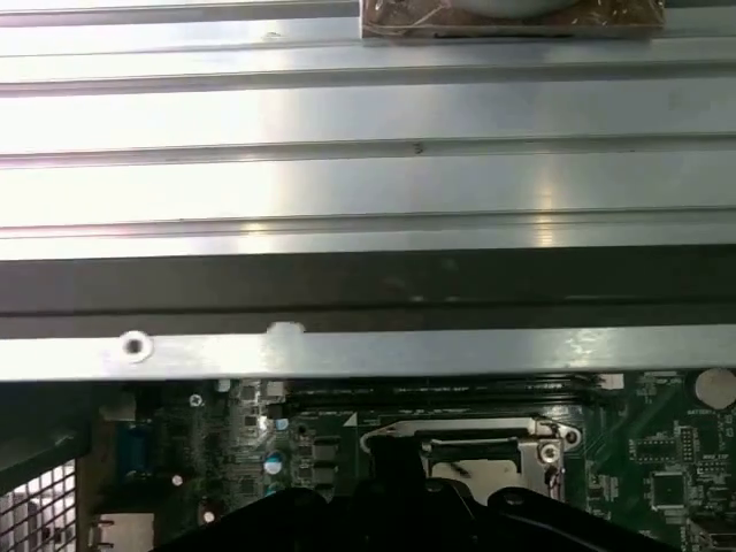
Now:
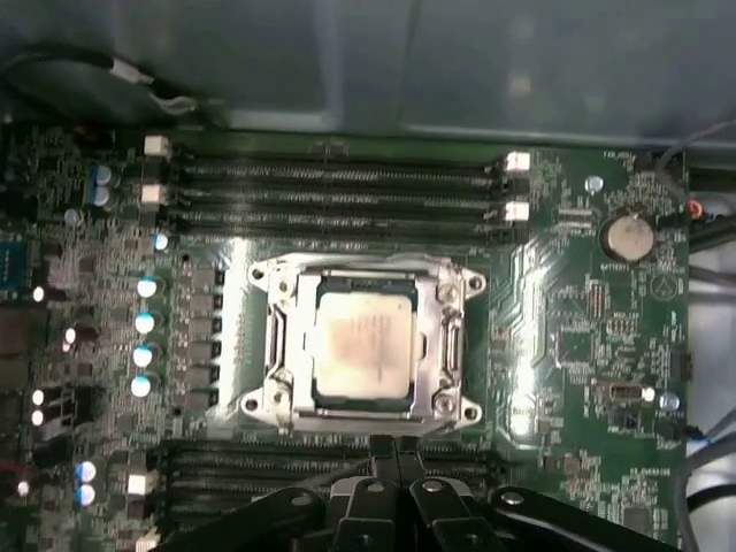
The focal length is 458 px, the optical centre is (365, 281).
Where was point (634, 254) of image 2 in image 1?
[720, 404]
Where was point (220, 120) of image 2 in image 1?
hidden
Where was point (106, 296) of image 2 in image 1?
[232, 469]
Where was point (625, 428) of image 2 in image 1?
out of view
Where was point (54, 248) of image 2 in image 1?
[181, 429]
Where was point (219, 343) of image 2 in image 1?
hidden
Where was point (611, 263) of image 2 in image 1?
[697, 409]
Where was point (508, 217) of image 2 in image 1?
[604, 386]
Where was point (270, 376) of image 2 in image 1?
hidden
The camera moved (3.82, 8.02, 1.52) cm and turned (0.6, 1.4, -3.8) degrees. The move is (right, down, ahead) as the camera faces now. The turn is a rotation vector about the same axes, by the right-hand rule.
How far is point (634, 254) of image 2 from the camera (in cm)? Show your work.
Same point in image 1: (720, 404)
Lens distortion: small
Without the rotation = (720, 404) rotated by (-0.6, -1.4, 3.8) degrees = (695, 429)
Parallax in y = 429 - 254 = 175 px
Pixels from centre = 429 - 281 = 148 px
Depth = (focal length × move down - pixels from centre × move ahead) / parallax = (458 × 8.02 - 148 × 1.52) / 175 = (3673.16 - 224.96) / 175 = 3448.2 / 175 = 19.7 cm
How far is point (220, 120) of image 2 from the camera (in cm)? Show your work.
Same point in image 1: hidden, so can't triangulate
Estimated depth ≈ 19.8 cm
